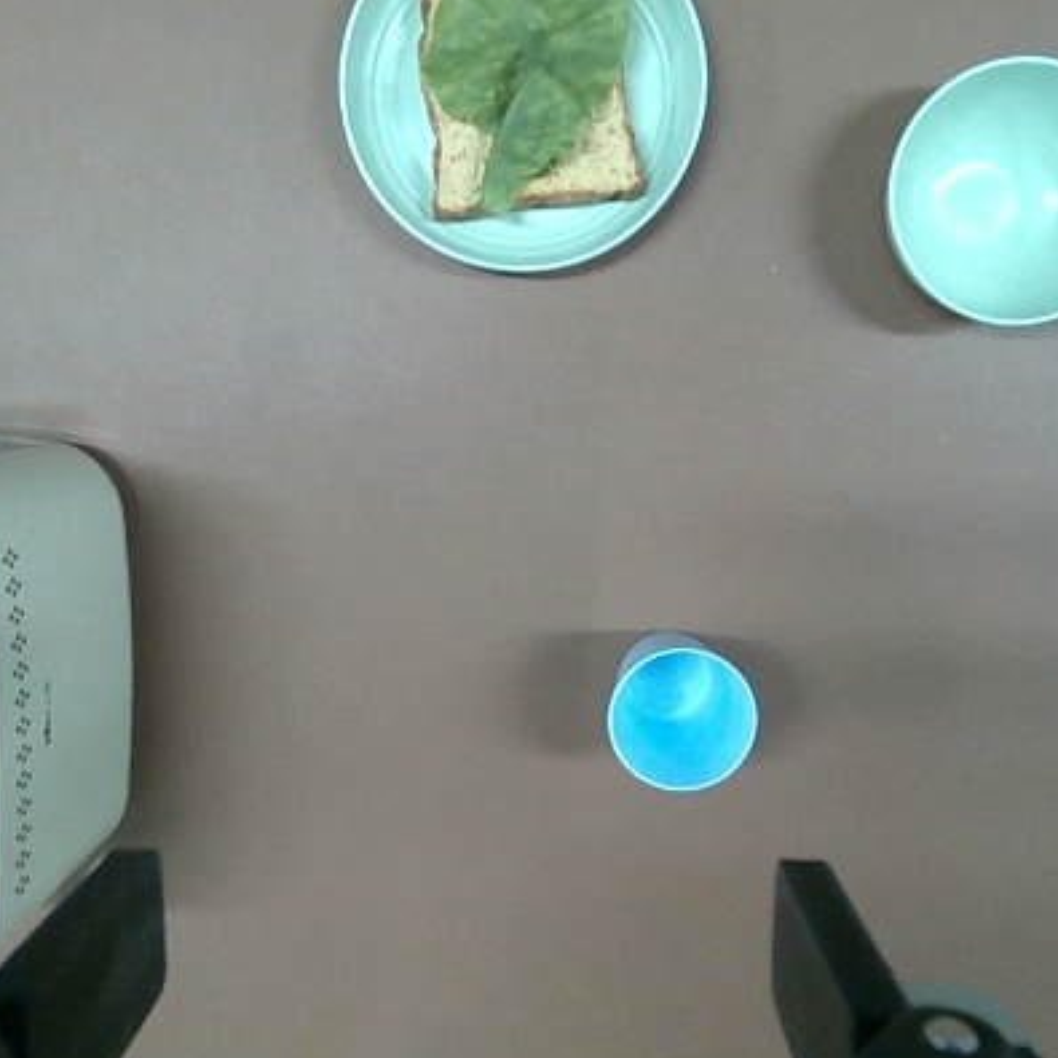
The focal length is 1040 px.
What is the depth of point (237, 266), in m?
0.600
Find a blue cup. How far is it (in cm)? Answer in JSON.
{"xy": [684, 713], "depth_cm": 61.1}
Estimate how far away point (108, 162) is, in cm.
59.4
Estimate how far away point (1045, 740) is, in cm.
62.3
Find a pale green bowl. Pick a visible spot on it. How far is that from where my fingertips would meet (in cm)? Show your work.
Where the fingertips would meet: at (470, 915), depth ≈ 16.4 cm
Pale green bowl: at (1019, 196), depth ≈ 57.3 cm
Ahead = object depth − fingertip depth = 57.3 − 16.4 = 40.9 cm
Right of the fingertips ≈ 27.8 cm
Down from the fingertips ≈ -24.4 cm
Distance = √(ahead² + right² + down²) = √(40.9² + 27.8² + (-24.4)²) = 55.1 cm
